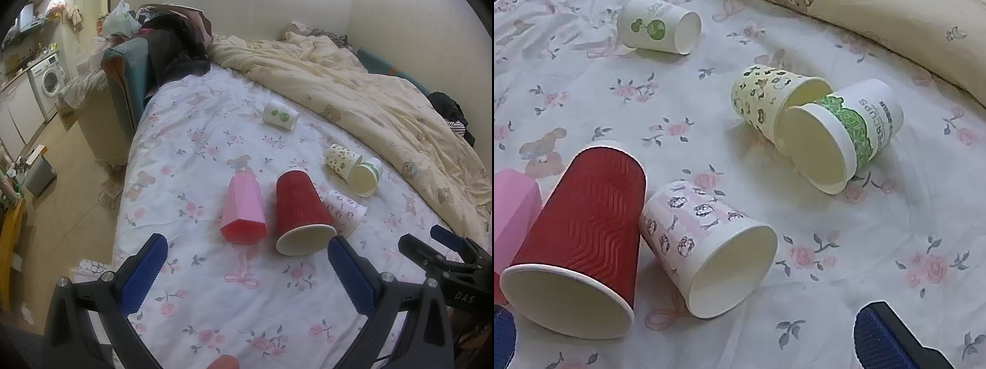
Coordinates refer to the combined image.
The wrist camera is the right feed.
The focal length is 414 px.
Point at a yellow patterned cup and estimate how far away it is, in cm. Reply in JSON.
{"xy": [765, 96], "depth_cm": 31.8}
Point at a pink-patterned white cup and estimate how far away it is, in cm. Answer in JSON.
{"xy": [705, 243], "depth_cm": 22.7}
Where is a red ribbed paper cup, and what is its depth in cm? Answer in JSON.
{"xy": [585, 240], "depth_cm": 23.3}
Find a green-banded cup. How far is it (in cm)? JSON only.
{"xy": [835, 139], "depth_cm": 26.5}
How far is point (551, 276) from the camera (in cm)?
21.9
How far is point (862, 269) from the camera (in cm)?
26.3
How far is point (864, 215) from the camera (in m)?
0.290
